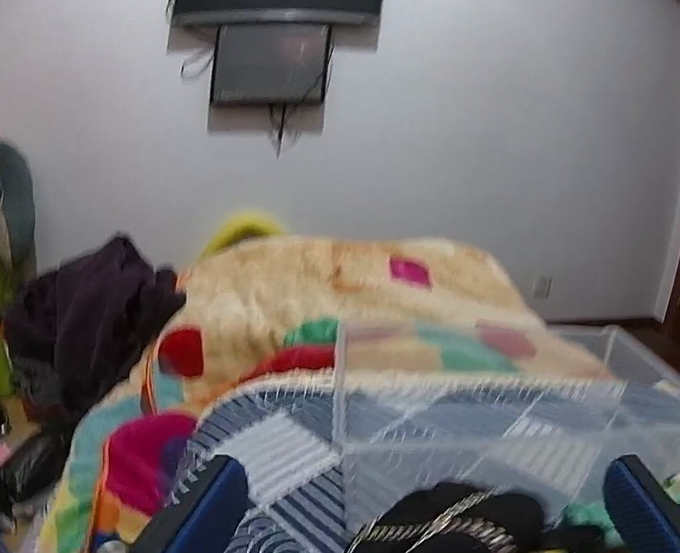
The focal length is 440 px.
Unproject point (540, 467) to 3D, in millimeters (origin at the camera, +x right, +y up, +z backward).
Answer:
(106, -102, -200)

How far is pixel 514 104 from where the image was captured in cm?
157.6

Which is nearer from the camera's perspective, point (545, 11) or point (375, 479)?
point (375, 479)

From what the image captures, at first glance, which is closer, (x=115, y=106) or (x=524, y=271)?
(x=115, y=106)

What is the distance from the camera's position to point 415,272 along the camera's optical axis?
0.854 m

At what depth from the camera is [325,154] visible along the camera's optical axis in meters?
1.554

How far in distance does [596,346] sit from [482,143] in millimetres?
1432

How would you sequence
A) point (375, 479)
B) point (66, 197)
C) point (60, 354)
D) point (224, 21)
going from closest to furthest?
point (375, 479) → point (60, 354) → point (224, 21) → point (66, 197)

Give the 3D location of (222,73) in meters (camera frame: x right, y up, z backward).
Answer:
(-0.422, 0.687, -1.341)

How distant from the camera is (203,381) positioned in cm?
63.4

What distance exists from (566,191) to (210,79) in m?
1.519

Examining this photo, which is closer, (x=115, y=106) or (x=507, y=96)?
(x=115, y=106)

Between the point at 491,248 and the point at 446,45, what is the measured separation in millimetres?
861

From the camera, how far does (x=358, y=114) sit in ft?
4.993

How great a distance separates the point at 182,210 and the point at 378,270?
98.8 centimetres

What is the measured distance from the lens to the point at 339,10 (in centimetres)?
133.2

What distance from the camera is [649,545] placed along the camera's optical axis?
64 millimetres

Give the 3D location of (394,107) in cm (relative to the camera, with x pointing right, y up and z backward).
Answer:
(17.6, 62.5, -152.8)

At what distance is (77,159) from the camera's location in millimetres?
1399

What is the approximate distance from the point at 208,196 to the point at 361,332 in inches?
51.90

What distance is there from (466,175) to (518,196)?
25.9cm

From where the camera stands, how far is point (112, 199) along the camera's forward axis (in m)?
1.471

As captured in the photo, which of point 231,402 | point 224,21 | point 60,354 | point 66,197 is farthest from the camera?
point 66,197
